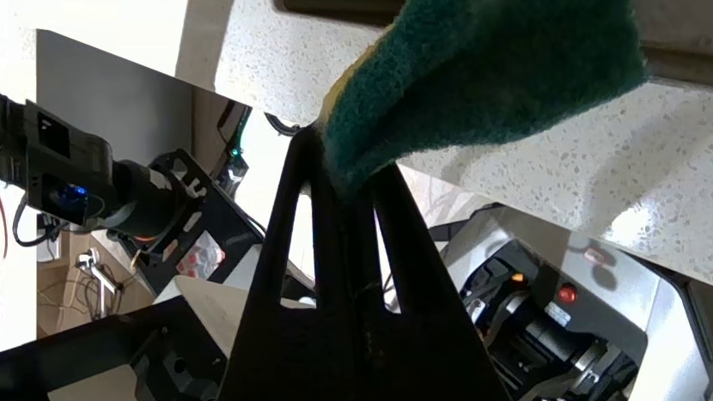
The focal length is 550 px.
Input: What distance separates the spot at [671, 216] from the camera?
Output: about 33.2 cm
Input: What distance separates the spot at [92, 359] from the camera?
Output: about 31.5 cm
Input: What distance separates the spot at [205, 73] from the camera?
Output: about 60.9 cm
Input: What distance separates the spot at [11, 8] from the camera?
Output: about 105.0 cm
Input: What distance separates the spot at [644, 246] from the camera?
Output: about 34.3 cm
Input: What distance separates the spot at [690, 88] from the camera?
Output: about 31.6 cm
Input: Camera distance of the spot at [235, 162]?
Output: about 199.7 cm
